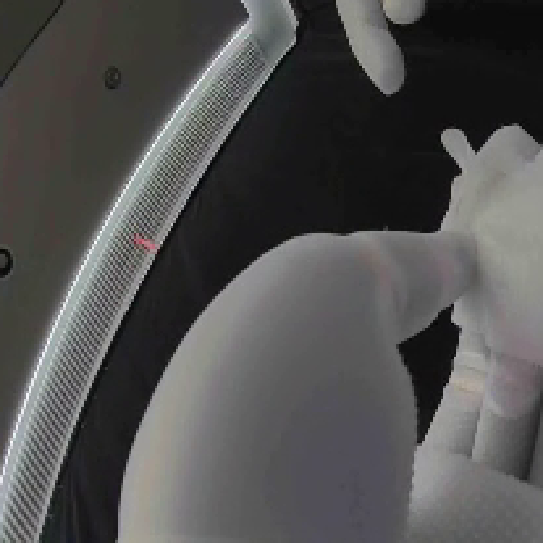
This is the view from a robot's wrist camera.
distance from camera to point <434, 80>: 929 millimetres.
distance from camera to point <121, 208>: 1384 millimetres.
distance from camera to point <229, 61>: 1460 millimetres.
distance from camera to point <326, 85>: 1256 millimetres.
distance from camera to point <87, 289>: 1353 millimetres.
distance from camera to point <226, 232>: 1256 millimetres.
